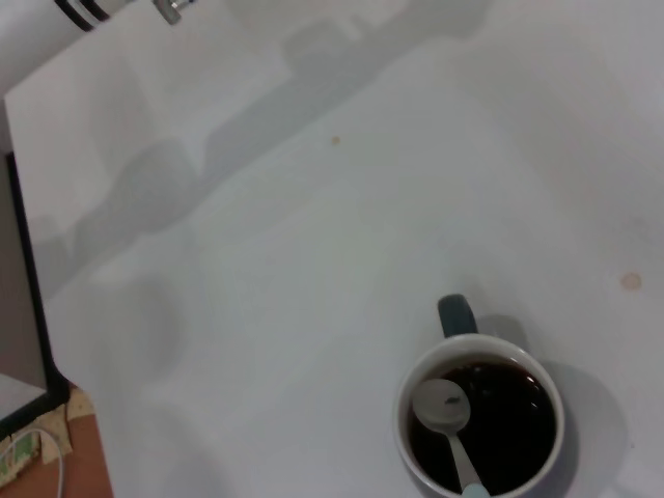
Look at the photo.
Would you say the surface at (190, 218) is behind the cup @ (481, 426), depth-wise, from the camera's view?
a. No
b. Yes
b.
